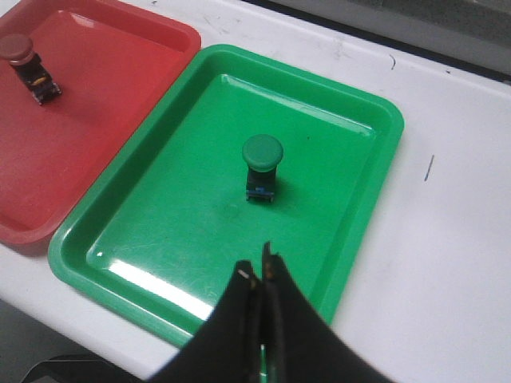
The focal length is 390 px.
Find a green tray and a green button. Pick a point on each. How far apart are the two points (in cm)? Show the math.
Green tray: at (152, 243), depth ~ 39.1 cm
Green button: at (263, 151), depth ~ 35.9 cm
Offset across the image ~ 14.2 cm
Depth offset = 39.1 - 35.9 = 3.2 cm
Distance = sqrt(offset across the image**2 + depth offset**2) = sqrt(14.2**2 + 3.2**2) = 14.6 cm
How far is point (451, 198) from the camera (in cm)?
42.4
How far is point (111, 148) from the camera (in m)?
0.41
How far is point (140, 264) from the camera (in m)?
0.38
